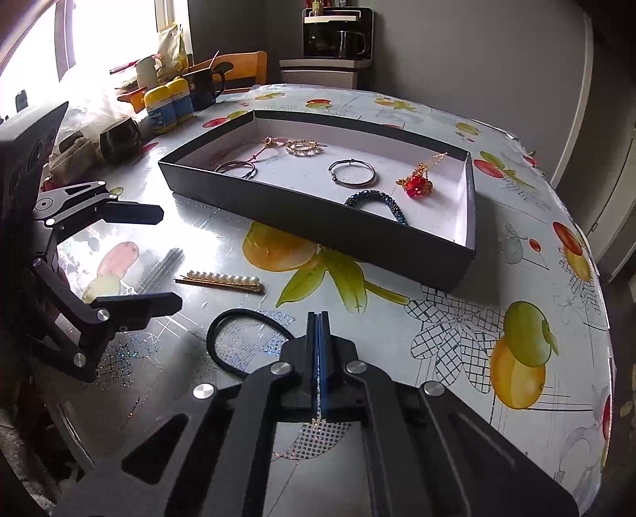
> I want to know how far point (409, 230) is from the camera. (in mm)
127
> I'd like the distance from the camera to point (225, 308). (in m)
0.144
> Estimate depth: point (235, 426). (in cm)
5.1
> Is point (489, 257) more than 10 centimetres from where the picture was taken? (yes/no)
yes
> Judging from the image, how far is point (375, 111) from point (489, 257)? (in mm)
381
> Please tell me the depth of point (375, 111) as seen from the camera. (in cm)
41.0
